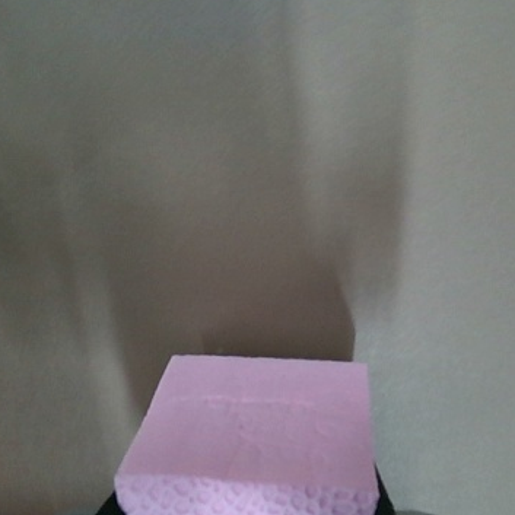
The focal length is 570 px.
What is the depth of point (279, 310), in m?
0.18
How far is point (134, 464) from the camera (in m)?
0.12
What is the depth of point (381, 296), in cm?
17.7
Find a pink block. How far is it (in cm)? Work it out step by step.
Location: (247, 489)
Edges: (117, 493), (377, 493)
Size in the image = 377 - 117 = 260 px
Actual size ≈ 5.4 cm
Distance from the camera = focal length * actual size / size in the image = 570 * 5.4 / 260 = 11.8 cm
